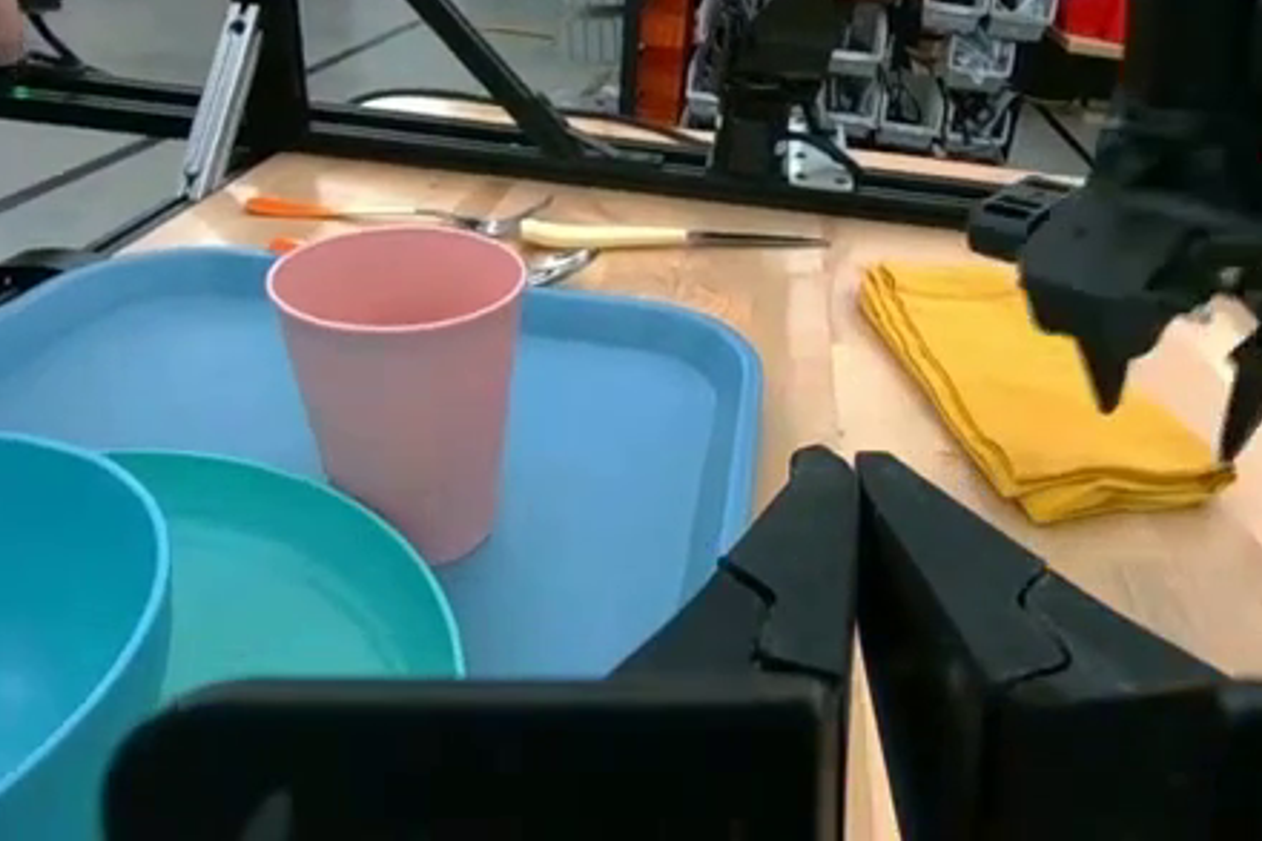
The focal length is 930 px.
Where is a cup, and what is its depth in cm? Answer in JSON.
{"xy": [397, 297], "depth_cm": 35.9}
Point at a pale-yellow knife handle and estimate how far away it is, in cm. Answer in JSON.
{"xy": [557, 236], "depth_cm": 62.1}
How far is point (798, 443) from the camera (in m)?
0.46
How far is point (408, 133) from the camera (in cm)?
74.4
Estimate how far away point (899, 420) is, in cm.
48.3
